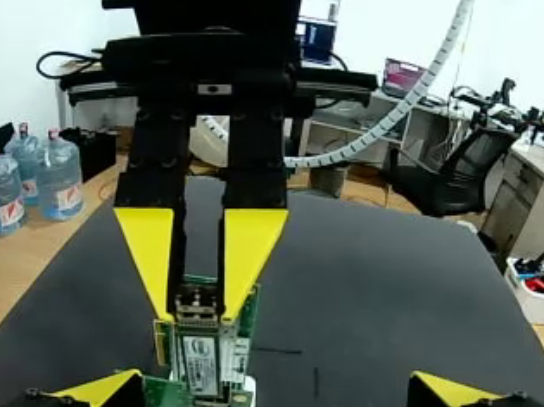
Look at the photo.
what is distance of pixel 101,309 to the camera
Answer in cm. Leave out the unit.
36.0

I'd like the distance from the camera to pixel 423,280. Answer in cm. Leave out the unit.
49.0

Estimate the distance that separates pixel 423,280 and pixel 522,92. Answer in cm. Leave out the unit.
301.3

